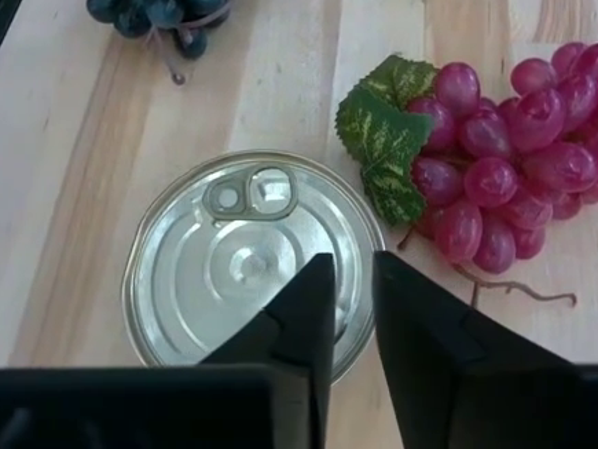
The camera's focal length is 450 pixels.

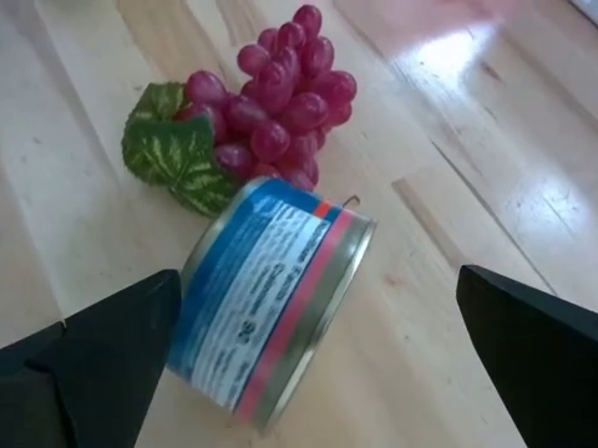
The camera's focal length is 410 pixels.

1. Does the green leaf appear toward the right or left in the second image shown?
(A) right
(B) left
(B) left
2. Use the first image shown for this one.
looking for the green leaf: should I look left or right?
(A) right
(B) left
(A) right
